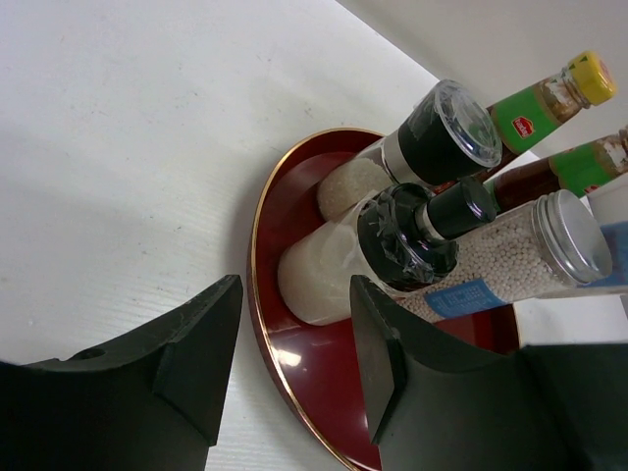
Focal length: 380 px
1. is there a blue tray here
no
2. Q: distance between the surface at (92, 311) and the black cap at (446, 132)?
21.9 cm
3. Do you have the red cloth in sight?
no
